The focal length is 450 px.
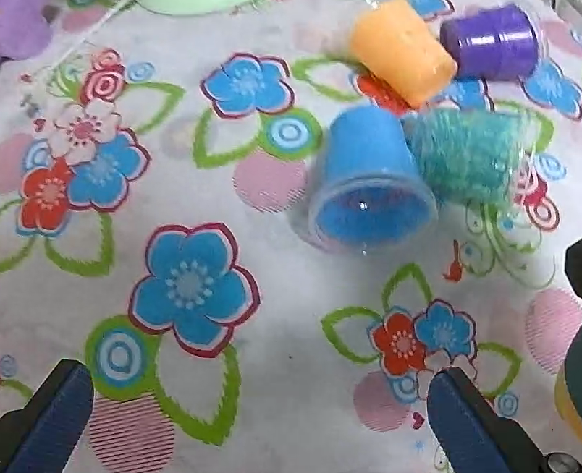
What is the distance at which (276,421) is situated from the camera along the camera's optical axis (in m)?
0.254

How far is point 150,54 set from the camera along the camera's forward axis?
0.395m

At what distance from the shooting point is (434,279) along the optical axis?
0.290 m

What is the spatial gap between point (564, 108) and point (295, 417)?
0.361 m

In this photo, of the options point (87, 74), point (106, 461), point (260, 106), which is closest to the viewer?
point (106, 461)

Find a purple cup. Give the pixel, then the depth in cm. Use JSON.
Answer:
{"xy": [492, 42], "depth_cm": 32.0}

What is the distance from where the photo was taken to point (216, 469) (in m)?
0.241

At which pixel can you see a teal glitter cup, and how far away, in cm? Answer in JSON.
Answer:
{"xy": [470, 158], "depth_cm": 26.9}

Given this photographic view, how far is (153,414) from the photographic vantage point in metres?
0.256

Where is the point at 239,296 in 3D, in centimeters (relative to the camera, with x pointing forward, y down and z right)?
(28.9, 4.0, -3.3)

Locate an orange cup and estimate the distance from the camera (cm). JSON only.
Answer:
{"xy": [402, 49], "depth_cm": 31.5}

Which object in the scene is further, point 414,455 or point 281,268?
point 281,268

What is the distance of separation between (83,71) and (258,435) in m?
0.373

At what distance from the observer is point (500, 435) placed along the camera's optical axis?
0.269 feet

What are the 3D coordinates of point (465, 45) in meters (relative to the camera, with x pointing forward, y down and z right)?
(0.327, -0.159, 0.148)

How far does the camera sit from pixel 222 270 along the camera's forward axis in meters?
0.297

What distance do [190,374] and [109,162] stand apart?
7.33 inches

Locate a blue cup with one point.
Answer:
[369, 186]

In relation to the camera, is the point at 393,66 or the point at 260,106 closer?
the point at 393,66

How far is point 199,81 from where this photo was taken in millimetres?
374

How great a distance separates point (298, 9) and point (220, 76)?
0.405 feet
